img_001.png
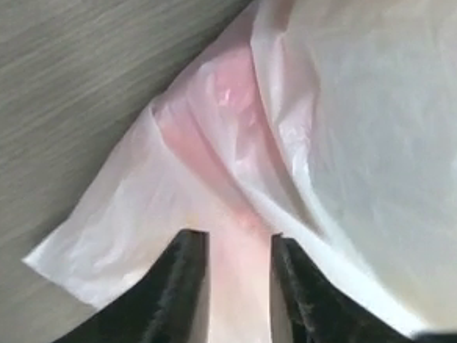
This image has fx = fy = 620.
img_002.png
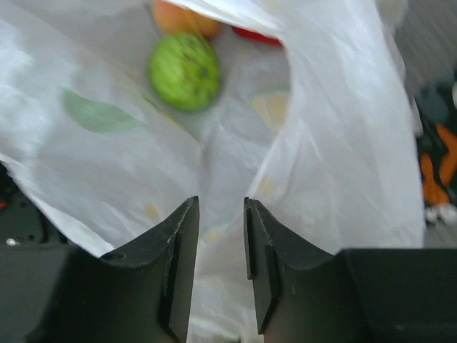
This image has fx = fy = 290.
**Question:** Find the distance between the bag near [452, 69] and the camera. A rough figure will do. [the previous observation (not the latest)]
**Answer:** 20 cm.

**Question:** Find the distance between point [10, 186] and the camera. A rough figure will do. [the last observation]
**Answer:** 33 cm.

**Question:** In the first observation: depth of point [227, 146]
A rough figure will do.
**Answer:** 26 cm.

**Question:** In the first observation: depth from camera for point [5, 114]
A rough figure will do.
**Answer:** 32 cm.

